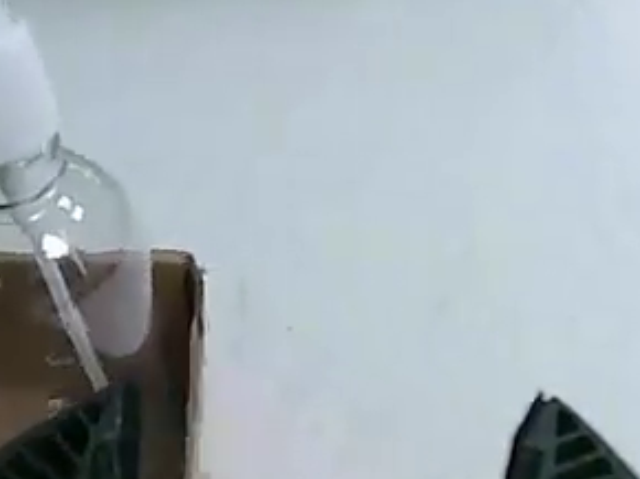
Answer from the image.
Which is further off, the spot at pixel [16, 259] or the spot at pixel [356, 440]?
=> the spot at pixel [356, 440]
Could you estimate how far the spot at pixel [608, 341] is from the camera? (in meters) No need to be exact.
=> approx. 0.28 m
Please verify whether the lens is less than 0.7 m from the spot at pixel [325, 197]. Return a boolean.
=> true
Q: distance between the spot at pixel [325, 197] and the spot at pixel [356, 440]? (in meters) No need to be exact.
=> approx. 0.09 m
